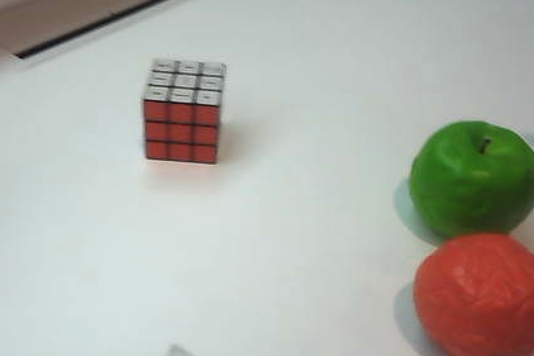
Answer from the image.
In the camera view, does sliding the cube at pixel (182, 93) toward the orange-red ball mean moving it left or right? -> Right.
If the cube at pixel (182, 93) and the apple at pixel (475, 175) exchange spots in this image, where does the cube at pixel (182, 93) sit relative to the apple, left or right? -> Right.
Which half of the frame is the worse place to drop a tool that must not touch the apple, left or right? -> Right.
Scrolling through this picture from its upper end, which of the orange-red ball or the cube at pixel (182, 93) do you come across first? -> The cube.
